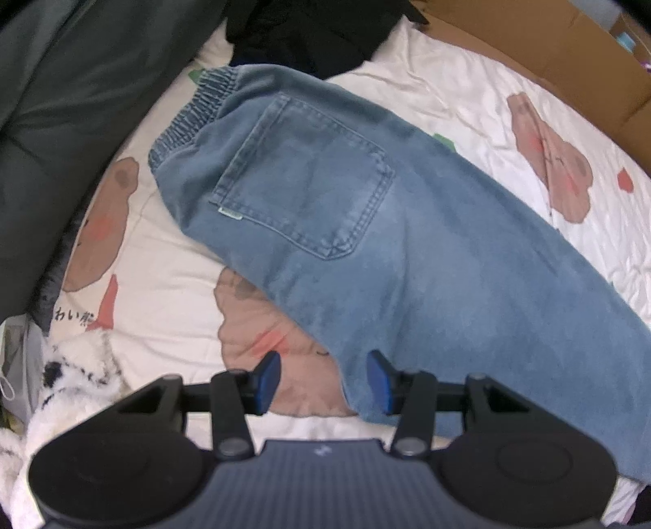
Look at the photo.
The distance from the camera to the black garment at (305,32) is 29.9cm.
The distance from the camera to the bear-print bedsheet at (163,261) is 30.3cm.
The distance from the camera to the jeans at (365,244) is 28.7cm.
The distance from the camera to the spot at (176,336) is 28.8cm.
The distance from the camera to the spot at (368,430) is 26.9cm.
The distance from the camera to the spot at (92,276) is 30.2cm.
